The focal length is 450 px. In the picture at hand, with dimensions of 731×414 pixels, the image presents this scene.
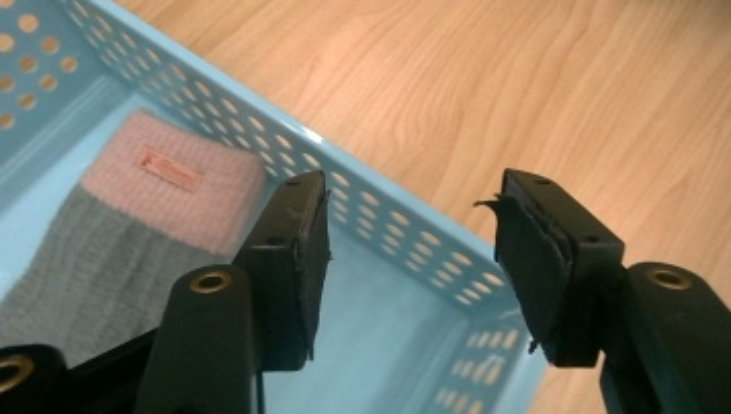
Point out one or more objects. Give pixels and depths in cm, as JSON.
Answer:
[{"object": "grey-and-pink sock", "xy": [105, 246], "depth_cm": 21.0}]

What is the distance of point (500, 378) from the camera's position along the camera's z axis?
159mm

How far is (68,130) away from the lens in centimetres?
27.1

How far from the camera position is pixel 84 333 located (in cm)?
20.5

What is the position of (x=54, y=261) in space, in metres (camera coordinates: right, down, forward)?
(-0.144, 0.025, 0.211)

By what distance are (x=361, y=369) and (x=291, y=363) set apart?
156 millimetres

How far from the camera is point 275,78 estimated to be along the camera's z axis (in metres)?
0.289

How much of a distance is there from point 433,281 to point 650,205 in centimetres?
14.8

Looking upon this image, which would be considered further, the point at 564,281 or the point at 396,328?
the point at 396,328

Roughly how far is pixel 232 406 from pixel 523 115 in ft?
0.887

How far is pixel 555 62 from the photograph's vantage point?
29.6cm

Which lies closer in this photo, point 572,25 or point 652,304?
point 652,304

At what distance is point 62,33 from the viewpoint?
0.246 m

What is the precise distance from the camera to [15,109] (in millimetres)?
250

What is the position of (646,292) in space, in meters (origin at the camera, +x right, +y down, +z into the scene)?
(0.043, 0.013, 0.066)

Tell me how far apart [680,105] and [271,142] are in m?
0.269

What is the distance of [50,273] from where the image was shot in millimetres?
211

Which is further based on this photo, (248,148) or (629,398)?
(248,148)
